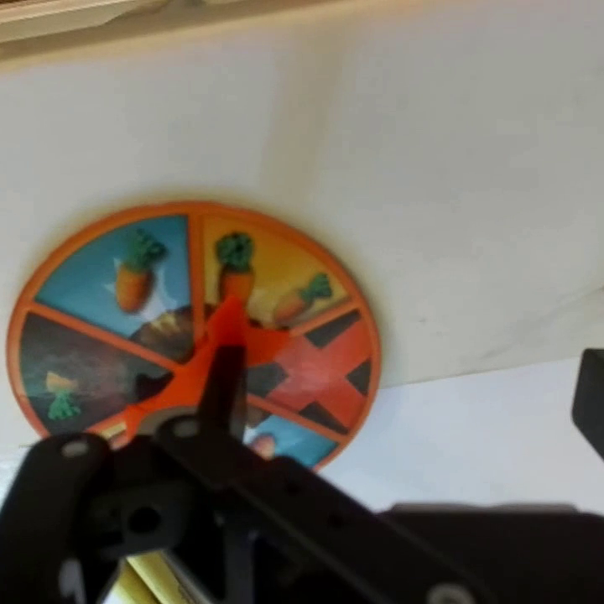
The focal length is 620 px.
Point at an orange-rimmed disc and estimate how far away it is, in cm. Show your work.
Location: (126, 292)
Edge pixels: (14, 309), (378, 346)
Apparent size = sqrt((378 - 14)**2 + (346 - 309)**2) = 366 px
Actual size ~ 9.3 cm
Depth = focal length * actual size / apparent size = 620 * 9.3 / 366 = 15.8 cm
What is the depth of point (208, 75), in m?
0.128
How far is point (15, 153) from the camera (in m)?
0.134
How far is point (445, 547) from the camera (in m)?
0.086
